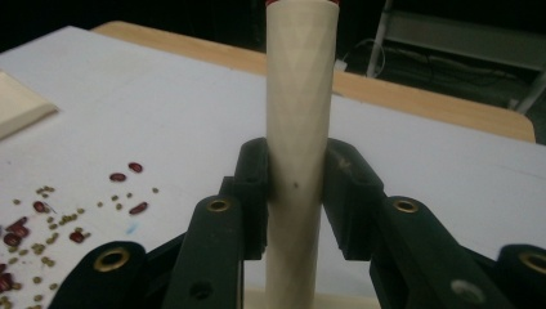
Operator: Let me know the depth of the spot at pixel [36, 43]. Answer in cm.
Robot: 50.7 centimetres.
Operator: Is it the case that the spot at pixel [224, 202] lies farther from the camera than the spot at pixel [434, 12]?
Robot: No.
Operator: Which is farther out, the spot at pixel [32, 205] or the spot at pixel [524, 140]?
Robot: The spot at pixel [524, 140].
Operator: Of the spot at pixel [482, 32] and the spot at pixel [381, 156], which sits deeper in the scene?
Robot: The spot at pixel [482, 32].
